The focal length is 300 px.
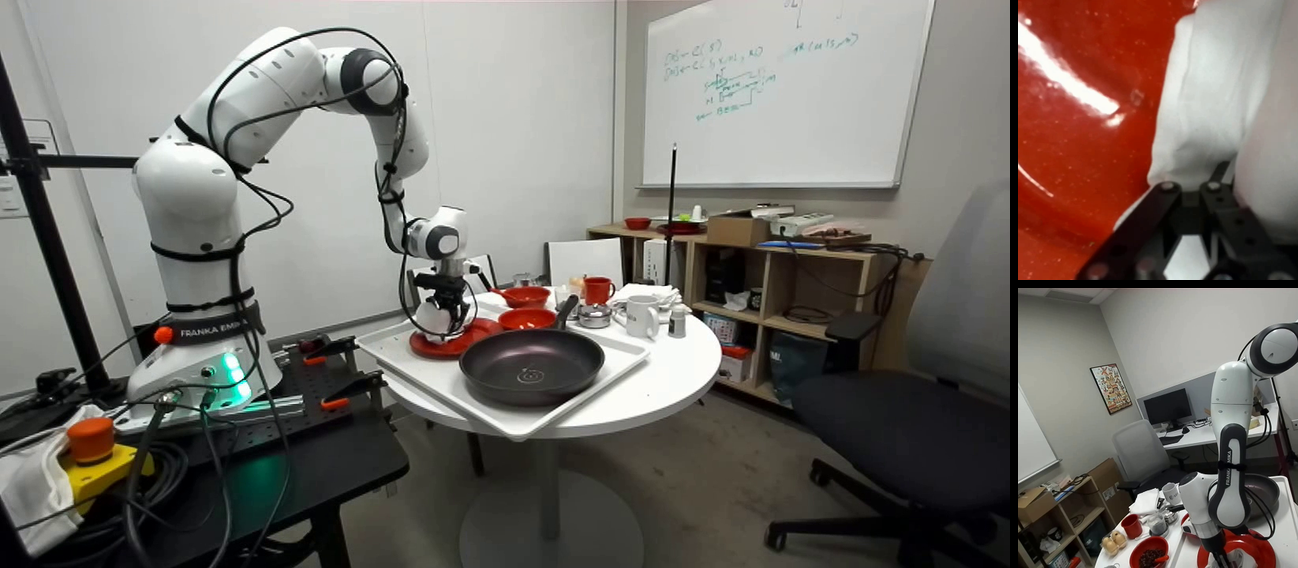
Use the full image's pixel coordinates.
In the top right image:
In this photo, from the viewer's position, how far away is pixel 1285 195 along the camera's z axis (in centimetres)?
9.8

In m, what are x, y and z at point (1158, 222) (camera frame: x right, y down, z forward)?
(0.001, 0.029, 0.104)

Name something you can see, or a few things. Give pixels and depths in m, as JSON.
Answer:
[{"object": "plate", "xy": [1060, 154], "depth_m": 0.178}]

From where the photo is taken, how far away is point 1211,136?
14.5 cm

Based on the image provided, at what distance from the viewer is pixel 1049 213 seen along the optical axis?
0.609 ft

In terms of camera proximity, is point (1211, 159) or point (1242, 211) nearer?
point (1242, 211)

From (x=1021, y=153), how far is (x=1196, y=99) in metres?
0.103

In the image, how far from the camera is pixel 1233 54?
130 millimetres

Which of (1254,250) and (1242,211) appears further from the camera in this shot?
(1242,211)

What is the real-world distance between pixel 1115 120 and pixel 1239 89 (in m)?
0.073

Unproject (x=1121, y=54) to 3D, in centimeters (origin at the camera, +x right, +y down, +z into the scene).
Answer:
(-1.8, -4.5, 16.0)

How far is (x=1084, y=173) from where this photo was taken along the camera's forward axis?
0.180 meters

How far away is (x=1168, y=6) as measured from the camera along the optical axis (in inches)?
5.92

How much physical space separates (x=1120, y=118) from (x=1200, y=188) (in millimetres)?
67

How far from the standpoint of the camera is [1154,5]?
15.1 centimetres

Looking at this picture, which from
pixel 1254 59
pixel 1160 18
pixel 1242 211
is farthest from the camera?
pixel 1160 18

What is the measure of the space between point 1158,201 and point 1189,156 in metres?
0.041

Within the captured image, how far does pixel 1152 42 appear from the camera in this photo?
0.515ft
